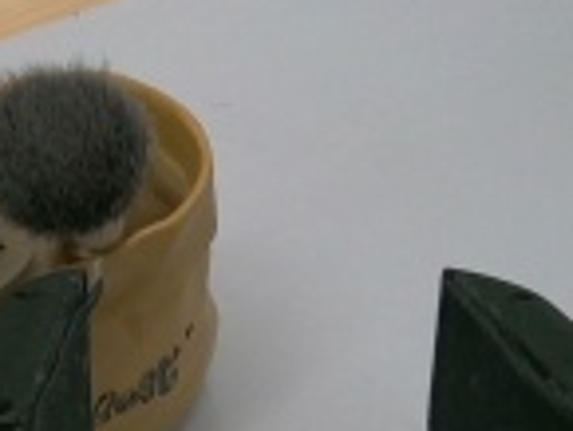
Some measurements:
The fluffy brush at column 61, row 152 is at a depth of 4.4 in.
Relative to the camera, the spot at column 286, row 266 sits at a depth of 10.9 in.
Looking through the camera, the spot at column 258, row 168 is about 12.2 in away.
From the spot at column 227, row 417 to the fluffy brush at column 61, row 152 it is 5.4 in.
In this image, the depth of the spot at column 187, row 349 is roughly 8.1 in.
Relative to the camera, the spot at column 227, row 417 sits at a depth of 9.2 in.
The distance between the lens and the spot at column 365, row 211 is 11.8 in.
